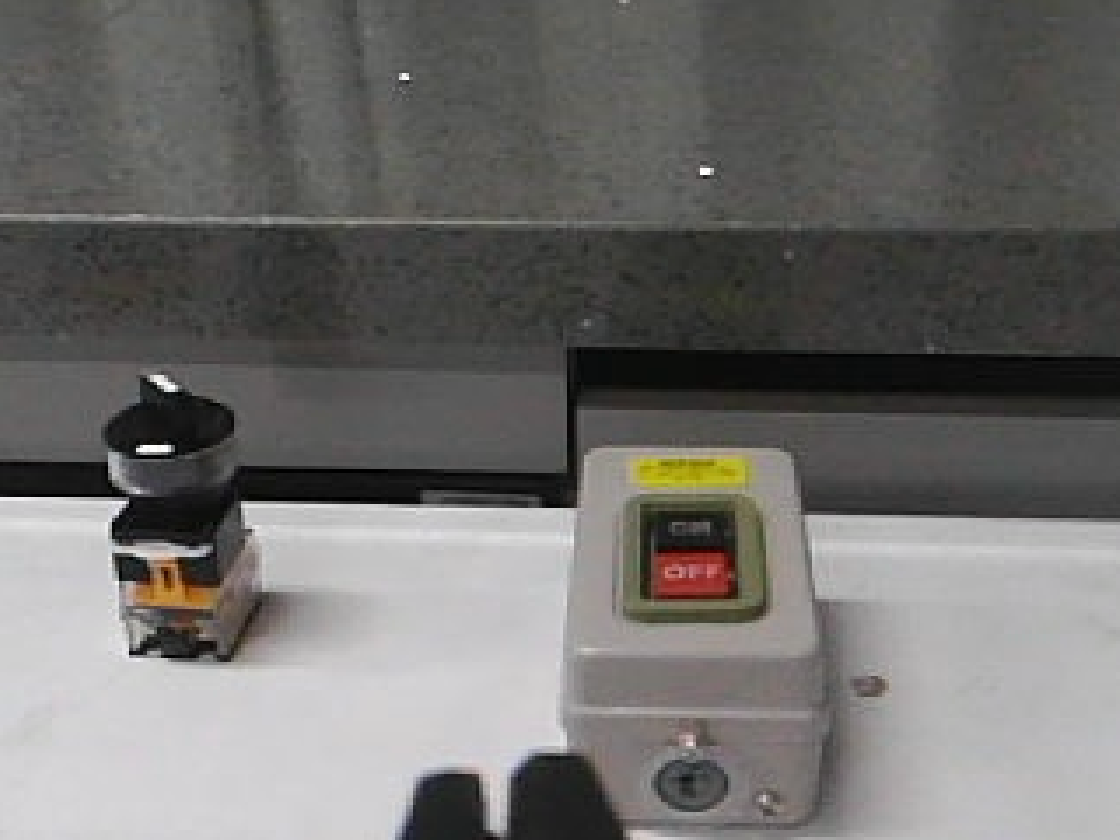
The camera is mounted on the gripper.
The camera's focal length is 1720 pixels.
Seen from the camera, the grey boxy switch housing at <698, 708> lies at a depth of 0.379 meters.
The grey boxy switch housing at <698, 708> is roughly 0.055 meters across.
